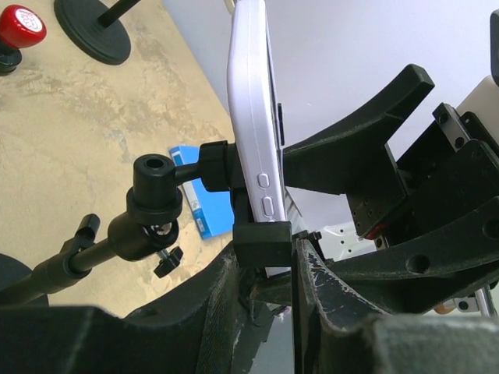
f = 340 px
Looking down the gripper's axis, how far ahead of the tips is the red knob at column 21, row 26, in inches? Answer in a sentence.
Looking down the gripper's axis, the fingertips are behind the red knob at column 21, row 26 by 9.8 inches.

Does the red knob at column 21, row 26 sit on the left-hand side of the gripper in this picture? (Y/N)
Y

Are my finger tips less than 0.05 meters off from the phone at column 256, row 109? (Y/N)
N

